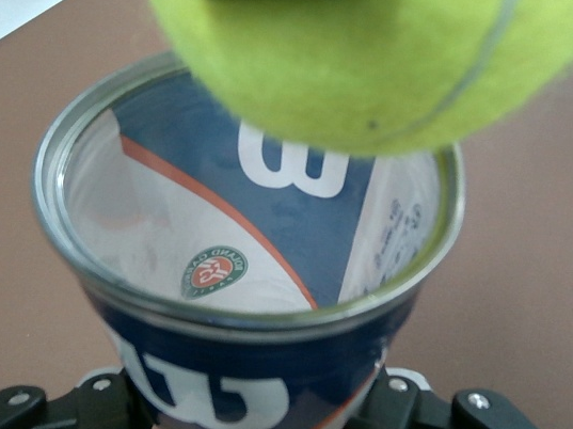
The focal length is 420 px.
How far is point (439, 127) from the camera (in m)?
0.069
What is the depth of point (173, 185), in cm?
13.7
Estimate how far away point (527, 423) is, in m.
0.097
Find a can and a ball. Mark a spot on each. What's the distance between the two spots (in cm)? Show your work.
Can: at (252, 267), depth ≈ 17.2 cm
Ball: at (398, 66), depth ≈ 5.7 cm
Gap across the image ≈ 5.5 cm
Depth gap = 17.2 - 5.7 = 11.5 cm
Straight-line distance = √(gap across the image² + depth gap²) = √(5.5² + 11.5²) = 12.7 cm
